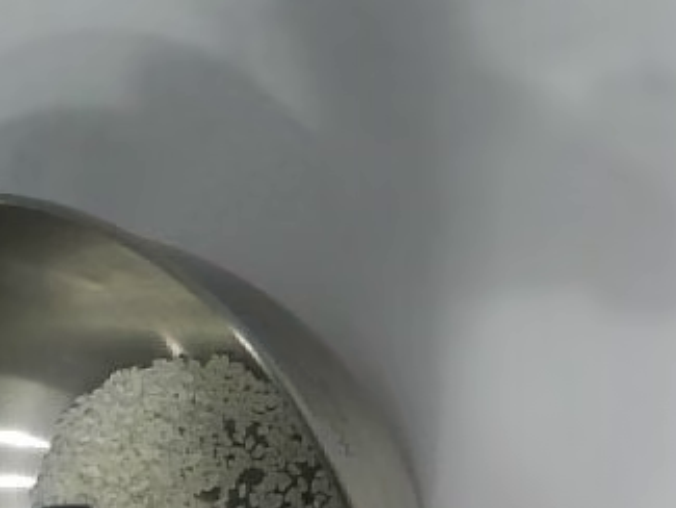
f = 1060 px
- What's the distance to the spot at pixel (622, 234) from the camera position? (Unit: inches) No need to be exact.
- 11 inches.
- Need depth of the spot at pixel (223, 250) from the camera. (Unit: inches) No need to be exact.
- 12 inches.
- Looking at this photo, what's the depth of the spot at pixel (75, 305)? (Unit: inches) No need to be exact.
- 12 inches.
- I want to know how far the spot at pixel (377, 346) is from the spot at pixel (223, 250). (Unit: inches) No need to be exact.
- 2 inches.
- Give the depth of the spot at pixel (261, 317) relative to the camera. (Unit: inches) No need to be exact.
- 10 inches.
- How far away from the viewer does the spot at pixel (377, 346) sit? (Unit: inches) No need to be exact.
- 12 inches.
